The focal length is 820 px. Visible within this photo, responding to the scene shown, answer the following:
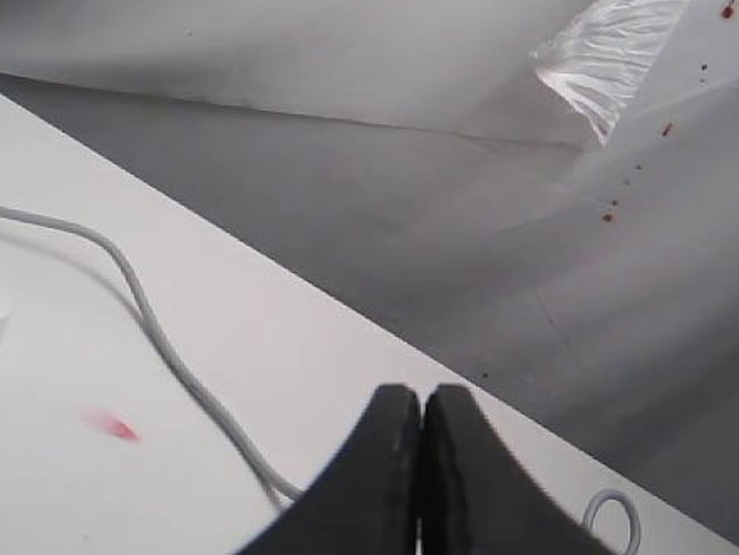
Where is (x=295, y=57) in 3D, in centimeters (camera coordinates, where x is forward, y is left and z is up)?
(93.8, 8.3, 25.0)

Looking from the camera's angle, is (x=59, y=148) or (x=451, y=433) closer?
(x=451, y=433)

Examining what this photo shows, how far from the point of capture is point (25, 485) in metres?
0.41

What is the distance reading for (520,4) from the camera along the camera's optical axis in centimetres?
86.9

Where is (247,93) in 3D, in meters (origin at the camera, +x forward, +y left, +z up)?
(0.966, 0.142, 0.215)

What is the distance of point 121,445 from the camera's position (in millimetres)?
463

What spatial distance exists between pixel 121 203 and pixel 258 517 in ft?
1.07

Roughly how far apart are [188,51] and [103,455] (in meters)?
0.63

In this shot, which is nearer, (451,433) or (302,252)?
(451,433)

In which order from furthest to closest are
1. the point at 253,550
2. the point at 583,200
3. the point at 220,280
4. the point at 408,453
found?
the point at 583,200
the point at 220,280
the point at 408,453
the point at 253,550

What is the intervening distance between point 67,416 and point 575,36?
612 mm

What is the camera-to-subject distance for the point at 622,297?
0.96 m

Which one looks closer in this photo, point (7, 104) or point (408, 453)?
point (408, 453)

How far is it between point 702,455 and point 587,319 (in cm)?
22.2

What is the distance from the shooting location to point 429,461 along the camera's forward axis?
0.10m

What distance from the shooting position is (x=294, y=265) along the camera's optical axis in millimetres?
1035

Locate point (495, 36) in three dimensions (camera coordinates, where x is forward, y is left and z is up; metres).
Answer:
(0.885, -0.136, 0.262)

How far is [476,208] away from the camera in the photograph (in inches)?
37.88

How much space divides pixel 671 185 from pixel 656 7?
0.643ft

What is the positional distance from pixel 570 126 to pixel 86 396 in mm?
621

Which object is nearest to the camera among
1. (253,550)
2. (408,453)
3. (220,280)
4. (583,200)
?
(253,550)

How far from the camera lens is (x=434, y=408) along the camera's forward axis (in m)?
0.11

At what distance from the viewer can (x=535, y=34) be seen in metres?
0.88
